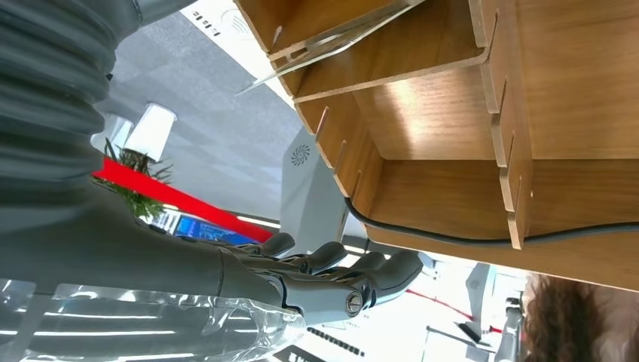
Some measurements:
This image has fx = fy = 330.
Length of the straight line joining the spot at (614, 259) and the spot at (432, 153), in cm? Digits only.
10.6
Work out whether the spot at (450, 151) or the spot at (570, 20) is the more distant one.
spot at (450, 151)
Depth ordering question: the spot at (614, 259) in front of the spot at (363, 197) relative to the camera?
yep
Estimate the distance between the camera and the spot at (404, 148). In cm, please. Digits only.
22.3
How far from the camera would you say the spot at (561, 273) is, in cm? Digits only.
15.7
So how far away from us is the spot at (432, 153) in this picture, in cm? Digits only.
21.5
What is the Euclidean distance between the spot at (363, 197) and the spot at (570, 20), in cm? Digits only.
13.8
